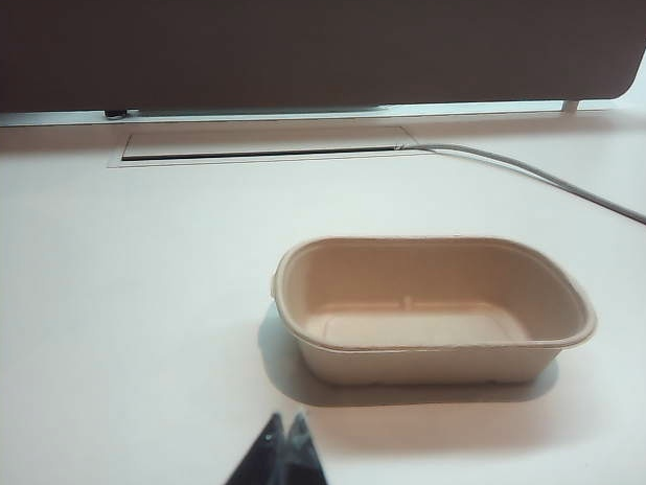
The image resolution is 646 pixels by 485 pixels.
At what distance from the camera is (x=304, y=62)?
64.2cm

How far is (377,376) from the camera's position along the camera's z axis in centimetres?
27.2

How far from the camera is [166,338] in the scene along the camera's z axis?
31.5 centimetres

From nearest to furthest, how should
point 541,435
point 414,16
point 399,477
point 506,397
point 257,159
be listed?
point 399,477
point 541,435
point 506,397
point 257,159
point 414,16

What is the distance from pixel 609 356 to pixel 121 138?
583 millimetres

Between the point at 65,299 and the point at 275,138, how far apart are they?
0.365m

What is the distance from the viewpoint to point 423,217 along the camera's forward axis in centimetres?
46.6

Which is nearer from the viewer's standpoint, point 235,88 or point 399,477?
point 399,477

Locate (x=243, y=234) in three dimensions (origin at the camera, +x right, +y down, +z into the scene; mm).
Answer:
(-72, -7, 429)

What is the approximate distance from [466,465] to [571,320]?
10.8 cm

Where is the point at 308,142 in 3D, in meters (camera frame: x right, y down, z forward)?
(-0.019, -0.132, 0.628)

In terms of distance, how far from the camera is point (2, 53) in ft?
1.922

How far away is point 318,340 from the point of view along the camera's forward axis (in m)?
0.252

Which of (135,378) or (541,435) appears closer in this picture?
(541,435)

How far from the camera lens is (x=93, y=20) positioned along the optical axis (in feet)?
1.896

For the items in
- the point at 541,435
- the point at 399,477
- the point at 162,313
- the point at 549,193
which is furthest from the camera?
the point at 549,193

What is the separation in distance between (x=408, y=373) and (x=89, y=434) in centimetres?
17.4

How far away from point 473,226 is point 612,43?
0.461m

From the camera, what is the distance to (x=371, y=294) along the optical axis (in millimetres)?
341

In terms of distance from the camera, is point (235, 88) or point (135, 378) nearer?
point (135, 378)

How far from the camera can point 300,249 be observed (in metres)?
0.315

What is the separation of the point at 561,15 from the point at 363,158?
35.8cm

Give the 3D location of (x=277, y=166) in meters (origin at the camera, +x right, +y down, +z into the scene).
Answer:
(-0.054, -0.089, 0.561)
